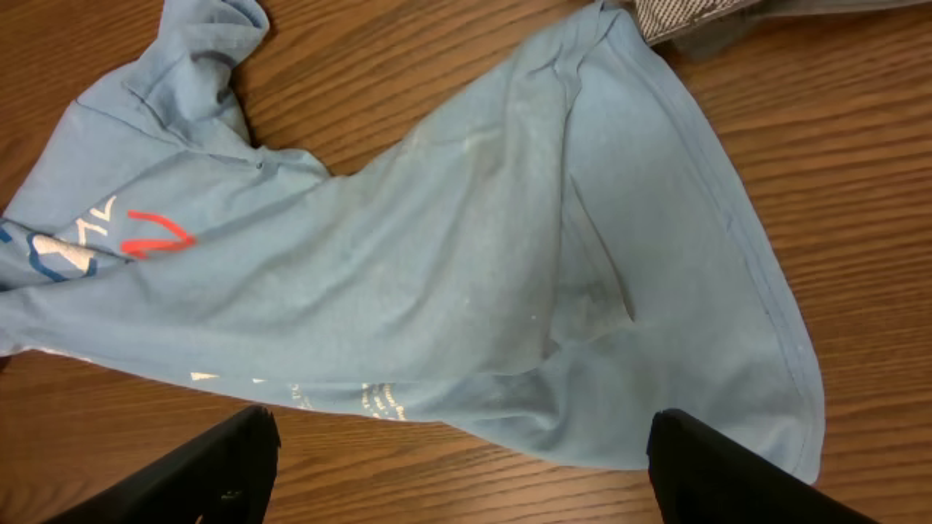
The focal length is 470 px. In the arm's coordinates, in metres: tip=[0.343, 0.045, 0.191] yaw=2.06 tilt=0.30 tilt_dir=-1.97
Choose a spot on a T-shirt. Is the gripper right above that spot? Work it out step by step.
T-shirt: pixel (481, 248)
Spot straight below the gripper: (527, 255)
Gap right in the image ≈ -0.028 m
Gap up in the image ≈ 0.003 m
Image right, in the arm's axes = (cos(yaw), sin(yaw)) = (cos(2.06), sin(2.06)) = (-0.470, 0.883)
Image up, in the arm's axes = (-sin(yaw), cos(yaw)) = (-0.883, -0.470)
Move = gap right × image right + gap up × image up = -0.028 × (-0.470, 0.883) + 0.003 × (-0.883, -0.470) = (0.011, -0.026) m
Target = tip + move = (0.343, 0.045) + (0.011, -0.026) = (0.354, 0.019) m
Length of the move = √(0.011² + (-0.026)²) = 0.028 m
Lined up (within 0.02 m)? 0.028 ≥ 0.02, so no
